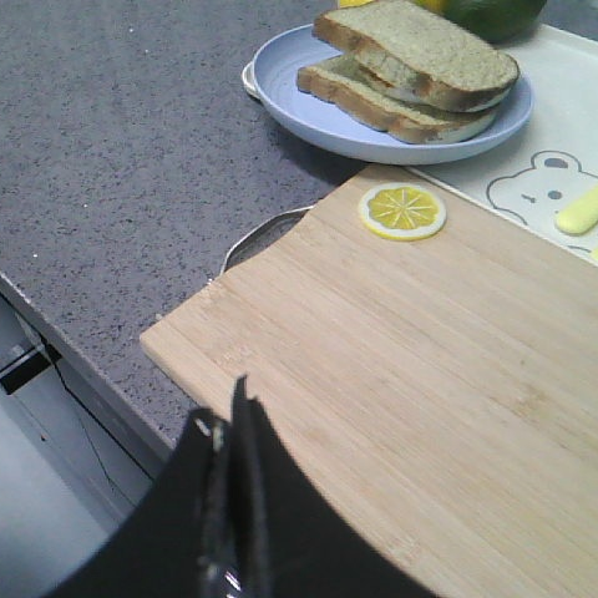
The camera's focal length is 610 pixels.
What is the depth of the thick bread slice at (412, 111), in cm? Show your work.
Physical size: about 15.3 cm
Edge pixels: (299, 69), (475, 134)
Size in pixels = sqrt((475 - 299)^2 + (134 - 69)^2) = 188 px
Distance = focal length * physical size / size in pixels = 610 * 15.3 / 188 = 49.6 cm
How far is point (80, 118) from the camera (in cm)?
55.8
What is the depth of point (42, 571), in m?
1.151
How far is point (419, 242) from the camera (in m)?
0.408
